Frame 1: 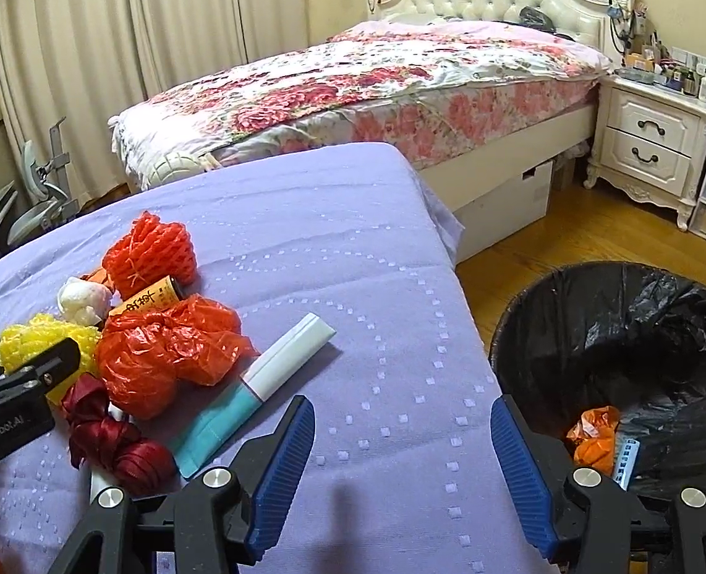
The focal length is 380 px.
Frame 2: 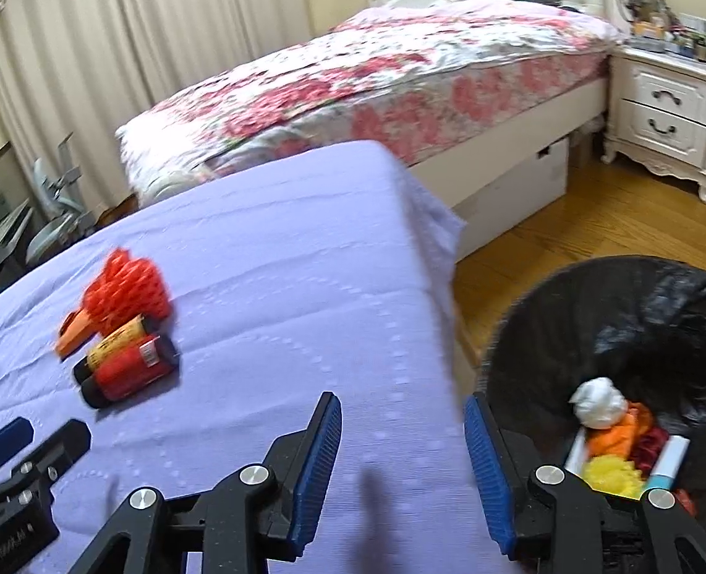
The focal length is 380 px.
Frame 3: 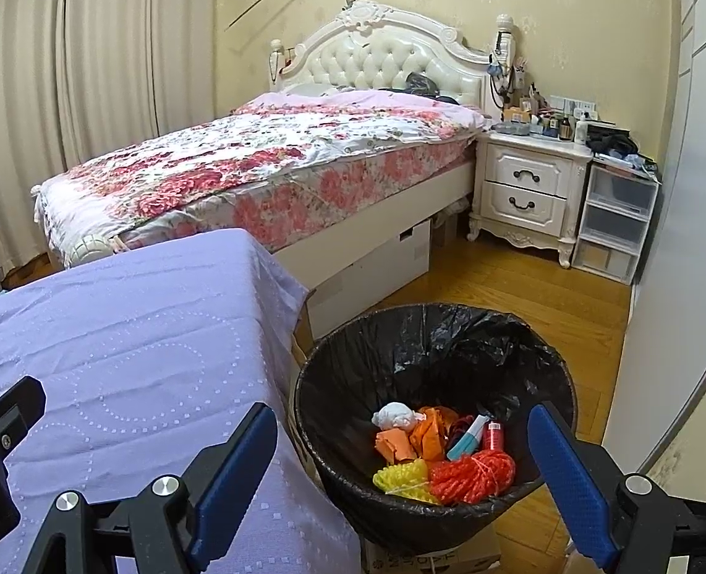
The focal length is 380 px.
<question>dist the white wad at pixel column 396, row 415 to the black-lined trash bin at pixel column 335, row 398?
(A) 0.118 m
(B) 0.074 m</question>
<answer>(B) 0.074 m</answer>
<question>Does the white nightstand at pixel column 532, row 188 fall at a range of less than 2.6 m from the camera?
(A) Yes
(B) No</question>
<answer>(A) Yes</answer>
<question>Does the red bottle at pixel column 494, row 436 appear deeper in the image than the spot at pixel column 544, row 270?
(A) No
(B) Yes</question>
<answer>(A) No</answer>
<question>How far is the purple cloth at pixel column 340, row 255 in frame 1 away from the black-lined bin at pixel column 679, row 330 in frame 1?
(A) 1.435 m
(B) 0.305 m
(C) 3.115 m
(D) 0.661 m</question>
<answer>(B) 0.305 m</answer>
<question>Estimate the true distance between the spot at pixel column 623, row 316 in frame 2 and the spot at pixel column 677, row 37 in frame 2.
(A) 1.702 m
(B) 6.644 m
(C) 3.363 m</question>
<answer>(A) 1.702 m</answer>
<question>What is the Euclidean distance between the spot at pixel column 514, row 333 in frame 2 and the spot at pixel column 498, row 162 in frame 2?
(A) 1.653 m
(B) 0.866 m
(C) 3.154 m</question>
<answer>(B) 0.866 m</answer>
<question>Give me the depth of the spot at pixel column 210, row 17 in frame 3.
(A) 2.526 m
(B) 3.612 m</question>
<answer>(A) 2.526 m</answer>
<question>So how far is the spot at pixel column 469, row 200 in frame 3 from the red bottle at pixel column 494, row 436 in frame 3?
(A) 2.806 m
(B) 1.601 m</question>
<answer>(B) 1.601 m</answer>
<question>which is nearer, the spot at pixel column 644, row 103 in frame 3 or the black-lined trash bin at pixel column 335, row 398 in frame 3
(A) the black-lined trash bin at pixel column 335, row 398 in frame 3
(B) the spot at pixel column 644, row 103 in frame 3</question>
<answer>(A) the black-lined trash bin at pixel column 335, row 398 in frame 3</answer>
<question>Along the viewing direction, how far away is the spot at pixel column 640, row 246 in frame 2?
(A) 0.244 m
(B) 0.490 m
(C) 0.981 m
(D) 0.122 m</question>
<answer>(C) 0.981 m</answer>
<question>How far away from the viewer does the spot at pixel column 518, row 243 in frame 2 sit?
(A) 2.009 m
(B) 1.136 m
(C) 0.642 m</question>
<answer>(B) 1.136 m</answer>
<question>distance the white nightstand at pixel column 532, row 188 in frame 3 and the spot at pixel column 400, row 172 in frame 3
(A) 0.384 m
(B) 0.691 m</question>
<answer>(B) 0.691 m</answer>
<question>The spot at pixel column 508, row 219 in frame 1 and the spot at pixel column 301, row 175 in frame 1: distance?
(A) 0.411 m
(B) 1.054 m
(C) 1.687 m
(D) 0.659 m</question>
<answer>(B) 1.054 m</answer>
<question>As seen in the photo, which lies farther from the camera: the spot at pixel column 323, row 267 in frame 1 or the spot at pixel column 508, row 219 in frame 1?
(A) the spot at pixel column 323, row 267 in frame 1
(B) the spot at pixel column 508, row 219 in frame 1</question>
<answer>(B) the spot at pixel column 508, row 219 in frame 1</answer>
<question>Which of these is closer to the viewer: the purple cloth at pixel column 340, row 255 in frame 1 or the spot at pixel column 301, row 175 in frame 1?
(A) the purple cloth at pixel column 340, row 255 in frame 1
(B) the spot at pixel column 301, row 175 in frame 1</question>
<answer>(A) the purple cloth at pixel column 340, row 255 in frame 1</answer>
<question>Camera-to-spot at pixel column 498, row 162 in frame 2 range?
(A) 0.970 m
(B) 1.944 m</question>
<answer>(A) 0.970 m</answer>
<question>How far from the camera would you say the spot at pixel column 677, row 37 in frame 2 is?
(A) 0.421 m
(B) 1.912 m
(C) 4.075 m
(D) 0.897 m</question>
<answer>(D) 0.897 m</answer>
